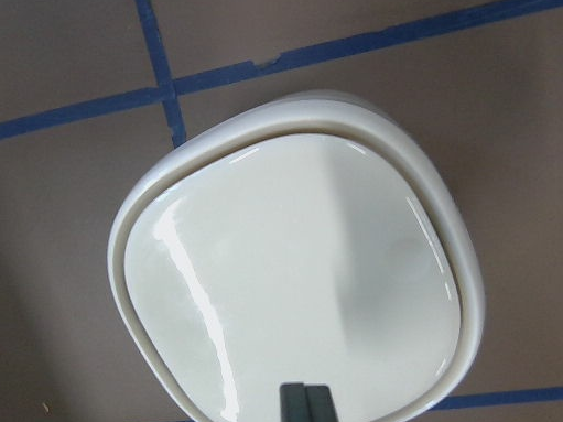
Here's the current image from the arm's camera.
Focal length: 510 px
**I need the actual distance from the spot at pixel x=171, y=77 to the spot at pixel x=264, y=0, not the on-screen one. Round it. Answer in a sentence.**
From the spot at pixel x=171, y=77 to the spot at pixel x=264, y=0 it is 7 cm.

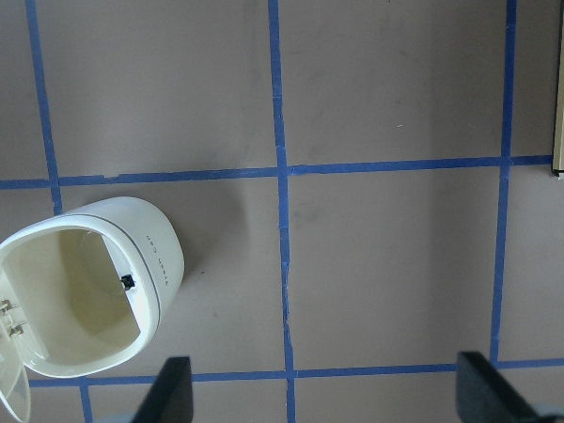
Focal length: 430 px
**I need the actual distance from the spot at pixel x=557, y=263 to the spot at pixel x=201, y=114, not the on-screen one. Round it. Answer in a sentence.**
From the spot at pixel x=557, y=263 to the spot at pixel x=201, y=114 it is 42 cm.

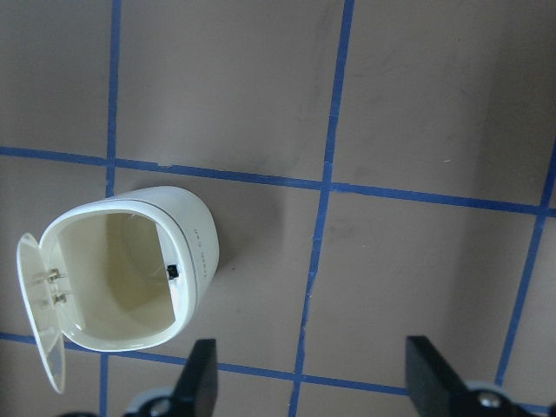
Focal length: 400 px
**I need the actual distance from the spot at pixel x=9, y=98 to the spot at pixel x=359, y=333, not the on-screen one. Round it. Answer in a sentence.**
From the spot at pixel x=9, y=98 to the spot at pixel x=359, y=333 it is 48 cm.

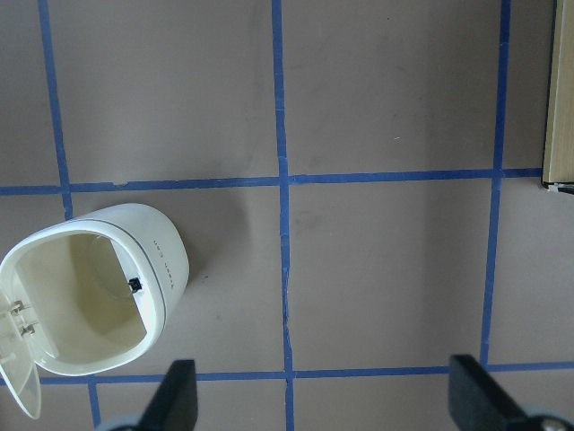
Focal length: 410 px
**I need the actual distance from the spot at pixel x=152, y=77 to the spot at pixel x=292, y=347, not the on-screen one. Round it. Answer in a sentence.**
From the spot at pixel x=152, y=77 to the spot at pixel x=292, y=347 it is 35 cm.

